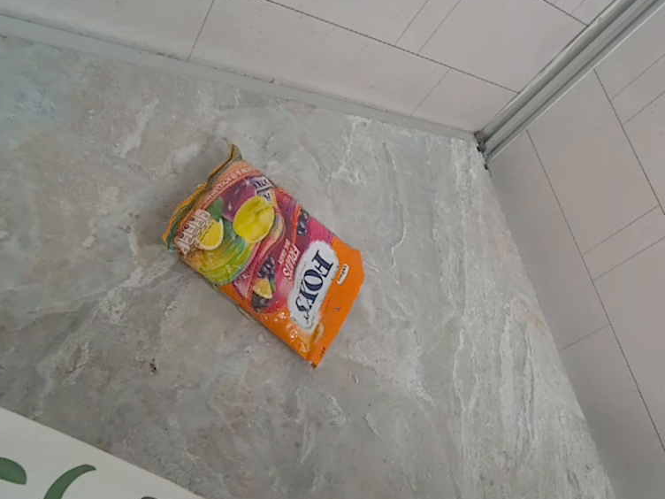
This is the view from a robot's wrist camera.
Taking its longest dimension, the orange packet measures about 16 cm.
